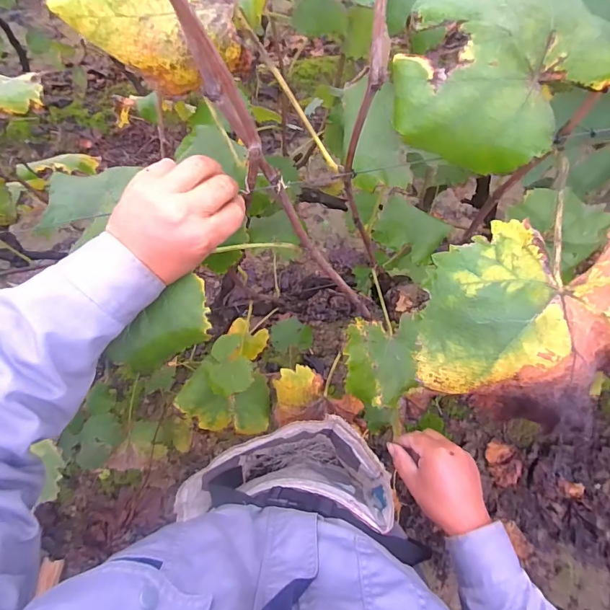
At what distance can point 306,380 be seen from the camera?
0.66 m

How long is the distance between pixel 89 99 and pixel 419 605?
113.30 inches

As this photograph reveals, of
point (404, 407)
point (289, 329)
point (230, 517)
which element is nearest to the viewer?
point (230, 517)

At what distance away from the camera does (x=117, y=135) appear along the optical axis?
2.33 metres

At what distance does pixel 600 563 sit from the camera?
109.3cm

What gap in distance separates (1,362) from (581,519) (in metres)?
1.46

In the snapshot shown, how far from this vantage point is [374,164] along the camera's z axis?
0.49m

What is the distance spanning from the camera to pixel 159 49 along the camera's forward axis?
29.9 centimetres

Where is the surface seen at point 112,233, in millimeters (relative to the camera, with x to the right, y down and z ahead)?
(-167, -62, 349)

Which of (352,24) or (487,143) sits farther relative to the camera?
(352,24)

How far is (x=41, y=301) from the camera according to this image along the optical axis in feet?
1.04

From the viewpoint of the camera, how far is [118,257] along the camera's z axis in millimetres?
343

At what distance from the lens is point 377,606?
1.044 ft

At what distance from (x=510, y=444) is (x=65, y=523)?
4.676ft

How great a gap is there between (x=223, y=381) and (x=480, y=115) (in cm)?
51.0

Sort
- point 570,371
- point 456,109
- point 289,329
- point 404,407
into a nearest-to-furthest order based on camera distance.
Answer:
point 570,371, point 456,109, point 404,407, point 289,329

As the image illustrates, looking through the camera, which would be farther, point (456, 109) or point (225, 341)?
point (225, 341)

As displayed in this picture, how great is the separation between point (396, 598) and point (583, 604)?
1.13 meters

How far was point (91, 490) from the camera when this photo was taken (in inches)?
50.30

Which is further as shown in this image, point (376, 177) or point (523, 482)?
point (523, 482)

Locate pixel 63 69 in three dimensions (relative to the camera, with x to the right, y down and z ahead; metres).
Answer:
(-1.355, -1.323, 2.266)

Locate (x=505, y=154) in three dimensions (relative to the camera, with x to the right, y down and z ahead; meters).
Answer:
(0.182, -0.136, 0.366)

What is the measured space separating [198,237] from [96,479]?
4.120 ft
